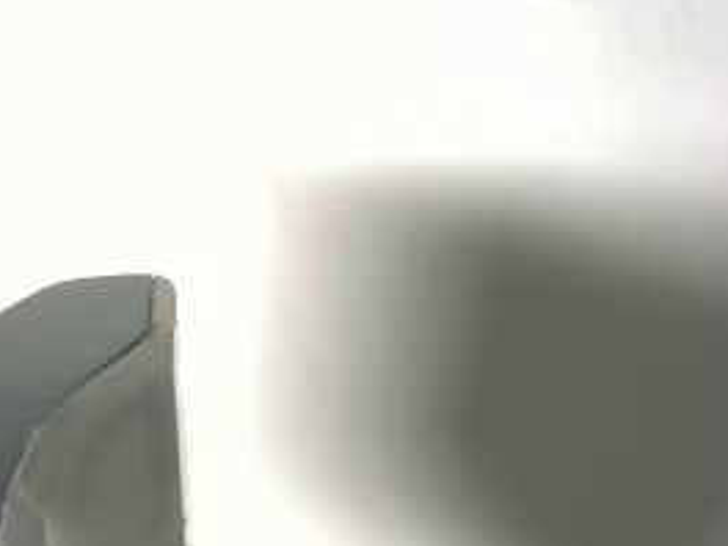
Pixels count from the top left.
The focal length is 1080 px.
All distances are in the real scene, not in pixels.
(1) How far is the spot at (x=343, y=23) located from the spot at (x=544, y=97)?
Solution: 4.4 cm
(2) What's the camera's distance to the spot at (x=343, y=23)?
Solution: 23.6 cm
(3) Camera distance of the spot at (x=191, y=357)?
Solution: 27.0 cm
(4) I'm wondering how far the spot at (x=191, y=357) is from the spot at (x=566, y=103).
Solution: 10.6 cm
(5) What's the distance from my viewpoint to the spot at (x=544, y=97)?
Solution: 23.2 cm
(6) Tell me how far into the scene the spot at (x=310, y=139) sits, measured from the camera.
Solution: 24.5 cm
